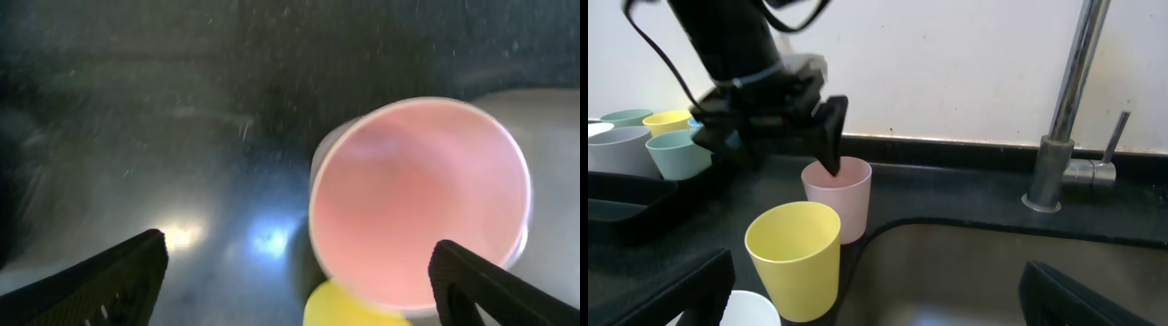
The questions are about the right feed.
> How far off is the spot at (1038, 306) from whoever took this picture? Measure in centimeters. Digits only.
8.7
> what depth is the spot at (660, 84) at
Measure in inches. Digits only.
22.9
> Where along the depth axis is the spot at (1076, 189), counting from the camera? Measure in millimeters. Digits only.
422
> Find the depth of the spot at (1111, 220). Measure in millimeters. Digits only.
360
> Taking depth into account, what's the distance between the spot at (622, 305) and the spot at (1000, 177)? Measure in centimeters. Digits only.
46.8
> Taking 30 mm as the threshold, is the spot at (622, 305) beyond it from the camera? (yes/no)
yes
